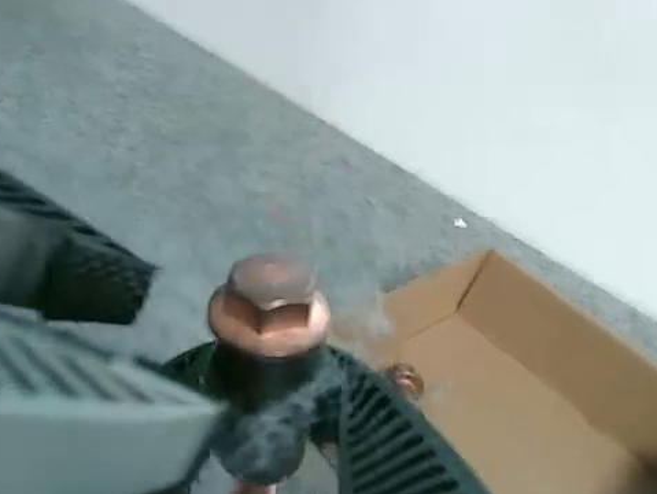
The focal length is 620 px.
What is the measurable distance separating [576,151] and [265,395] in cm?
39.1

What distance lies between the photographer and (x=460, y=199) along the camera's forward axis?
50.6 cm

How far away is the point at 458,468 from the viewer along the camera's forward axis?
90 mm

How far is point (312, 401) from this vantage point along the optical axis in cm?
11.1

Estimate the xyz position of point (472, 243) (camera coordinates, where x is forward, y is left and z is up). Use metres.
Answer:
(0.462, -0.106, 0.003)

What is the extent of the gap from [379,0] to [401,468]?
45.8cm

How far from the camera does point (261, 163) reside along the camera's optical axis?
459mm

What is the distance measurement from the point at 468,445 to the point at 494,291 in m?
0.095

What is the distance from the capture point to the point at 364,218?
0.442 metres

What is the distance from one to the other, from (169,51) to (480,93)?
0.958ft

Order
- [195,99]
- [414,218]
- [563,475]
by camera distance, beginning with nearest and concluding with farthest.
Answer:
[563,475] < [414,218] < [195,99]

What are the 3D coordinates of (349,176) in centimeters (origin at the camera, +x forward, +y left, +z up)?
(48.6, -1.6, 5.6)

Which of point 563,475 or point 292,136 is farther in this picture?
point 292,136

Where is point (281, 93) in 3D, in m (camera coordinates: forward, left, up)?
(0.575, 0.044, 0.143)

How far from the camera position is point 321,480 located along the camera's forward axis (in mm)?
262

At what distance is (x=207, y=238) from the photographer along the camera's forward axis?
0.367 m

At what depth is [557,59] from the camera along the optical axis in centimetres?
42.7

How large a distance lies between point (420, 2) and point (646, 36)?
159 millimetres

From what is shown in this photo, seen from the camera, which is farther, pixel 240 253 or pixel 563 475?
pixel 240 253

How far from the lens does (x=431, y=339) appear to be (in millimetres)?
353

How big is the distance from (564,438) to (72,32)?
1.640 ft

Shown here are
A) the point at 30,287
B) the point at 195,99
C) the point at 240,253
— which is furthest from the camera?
the point at 195,99

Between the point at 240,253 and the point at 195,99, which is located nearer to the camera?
the point at 240,253
